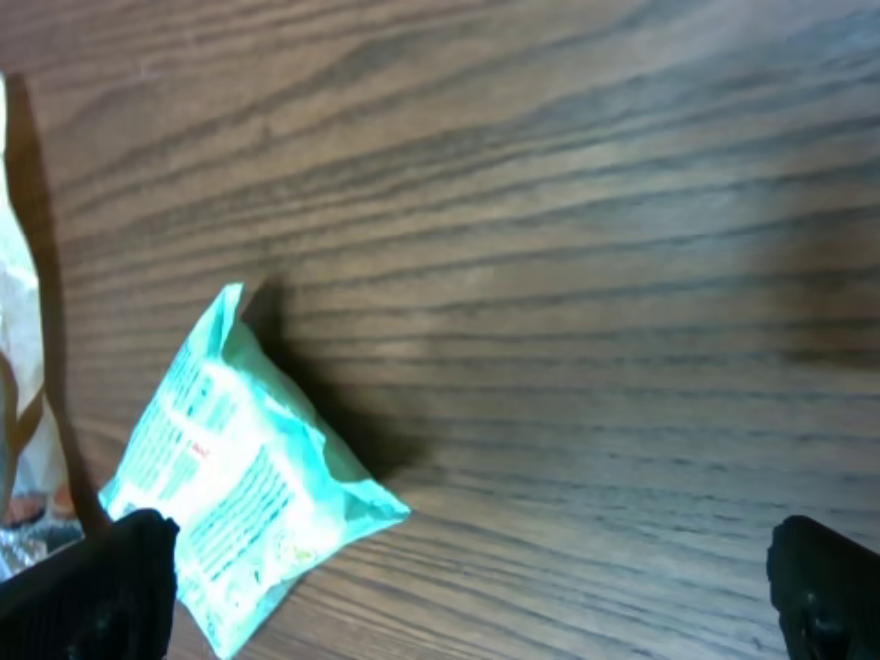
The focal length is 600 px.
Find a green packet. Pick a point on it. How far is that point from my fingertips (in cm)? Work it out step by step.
Where the fingertips would meet: pixel (486, 545), depth: about 9.5 cm
Green packet: pixel (239, 464), depth: about 16.3 cm
Forward = object depth - fingertip depth = 16.3 - 9.5 = 6.8 cm
Right of the fingertips: about -6.8 cm
Down from the fingertips: about 0.3 cm
Total distance = sqrt(forward^2 + right^2 + down^2) = sqrt(6.8^2 + (-6.8)^2 + 0.3^2) = 9.6 cm
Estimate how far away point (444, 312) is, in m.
0.154
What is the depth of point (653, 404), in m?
0.137
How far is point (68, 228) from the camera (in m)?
0.212
